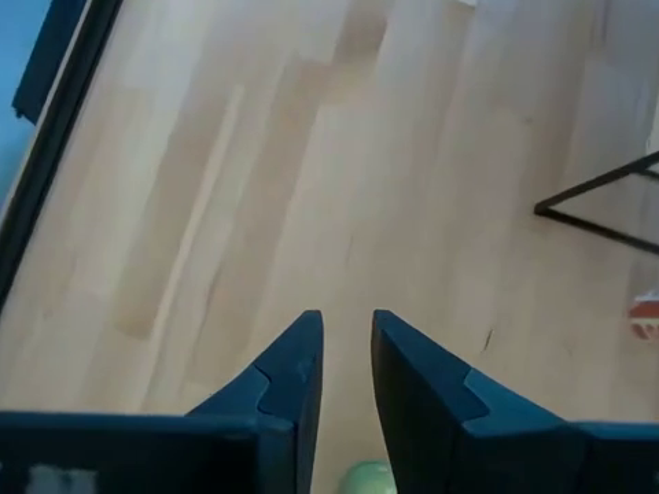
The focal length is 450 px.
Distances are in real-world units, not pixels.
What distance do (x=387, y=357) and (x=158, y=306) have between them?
394 mm

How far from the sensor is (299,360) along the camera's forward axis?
7.6 cm

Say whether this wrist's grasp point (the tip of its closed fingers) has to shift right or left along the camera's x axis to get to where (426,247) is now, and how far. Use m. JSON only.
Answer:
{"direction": "right", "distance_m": 0.098}

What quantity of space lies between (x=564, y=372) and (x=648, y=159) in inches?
9.26

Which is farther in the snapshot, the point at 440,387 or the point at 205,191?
the point at 205,191

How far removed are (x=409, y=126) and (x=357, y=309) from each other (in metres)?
0.21

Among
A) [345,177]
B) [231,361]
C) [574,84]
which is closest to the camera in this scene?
[231,361]

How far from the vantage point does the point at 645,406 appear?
1.581 ft

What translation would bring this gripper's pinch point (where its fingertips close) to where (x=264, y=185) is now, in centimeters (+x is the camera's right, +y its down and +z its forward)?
(-7.3, -8.5, 35.7)

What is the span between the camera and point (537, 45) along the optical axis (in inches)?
20.98

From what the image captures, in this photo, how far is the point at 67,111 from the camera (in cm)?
44.3

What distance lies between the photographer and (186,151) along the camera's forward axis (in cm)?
46.2

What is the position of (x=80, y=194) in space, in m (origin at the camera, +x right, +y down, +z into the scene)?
(-0.257, -0.055, 0.441)

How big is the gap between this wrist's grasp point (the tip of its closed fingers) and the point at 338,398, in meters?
0.36

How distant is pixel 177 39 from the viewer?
0.48 m

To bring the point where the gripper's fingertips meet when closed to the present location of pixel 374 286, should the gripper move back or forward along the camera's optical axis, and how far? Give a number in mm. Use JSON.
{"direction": "forward", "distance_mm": 356}

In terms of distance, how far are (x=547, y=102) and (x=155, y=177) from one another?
0.45m

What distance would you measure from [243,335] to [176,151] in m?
0.20

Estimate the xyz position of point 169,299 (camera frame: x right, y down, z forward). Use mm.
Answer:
(-161, 53, 437)

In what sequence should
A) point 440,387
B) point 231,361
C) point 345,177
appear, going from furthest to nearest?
1. point 345,177
2. point 231,361
3. point 440,387

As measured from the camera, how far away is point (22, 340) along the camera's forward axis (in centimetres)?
41.2

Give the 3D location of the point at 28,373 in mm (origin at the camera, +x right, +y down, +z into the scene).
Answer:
(-292, 123, 409)

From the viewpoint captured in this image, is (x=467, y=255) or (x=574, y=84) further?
(x=574, y=84)

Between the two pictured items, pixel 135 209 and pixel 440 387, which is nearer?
pixel 440 387

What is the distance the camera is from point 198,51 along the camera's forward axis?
0.48 meters

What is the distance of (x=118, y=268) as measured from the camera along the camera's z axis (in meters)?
0.43

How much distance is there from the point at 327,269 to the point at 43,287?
0.28 m
